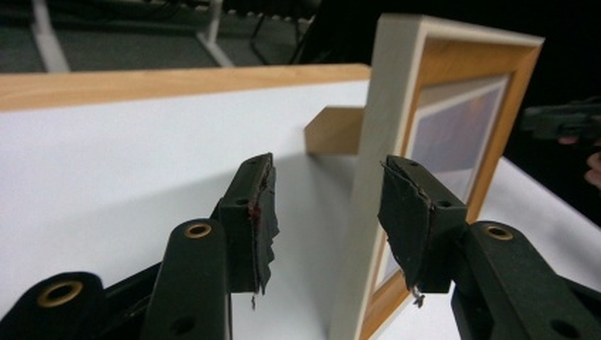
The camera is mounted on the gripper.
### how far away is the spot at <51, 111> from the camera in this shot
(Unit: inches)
10.5 in

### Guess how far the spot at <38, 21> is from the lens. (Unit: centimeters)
126.2 cm

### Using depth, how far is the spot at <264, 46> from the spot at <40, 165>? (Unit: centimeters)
205.1 cm

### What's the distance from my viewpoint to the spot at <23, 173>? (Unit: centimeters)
21.8 cm

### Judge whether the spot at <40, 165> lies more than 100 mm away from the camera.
Yes

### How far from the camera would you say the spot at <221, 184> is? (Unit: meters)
0.276 m

